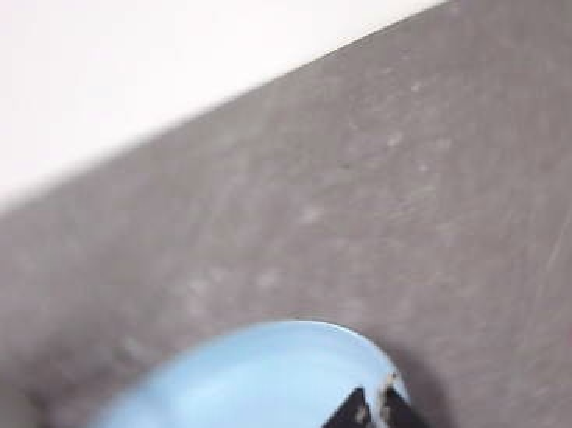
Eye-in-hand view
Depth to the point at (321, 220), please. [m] 0.474 metres
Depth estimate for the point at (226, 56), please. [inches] 31.7 inches
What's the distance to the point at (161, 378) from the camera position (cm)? 37.2 centimetres
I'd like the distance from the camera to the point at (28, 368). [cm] 52.8 centimetres
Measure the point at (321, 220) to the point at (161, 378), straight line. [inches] 6.2 inches
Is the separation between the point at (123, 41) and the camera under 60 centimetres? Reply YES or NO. NO
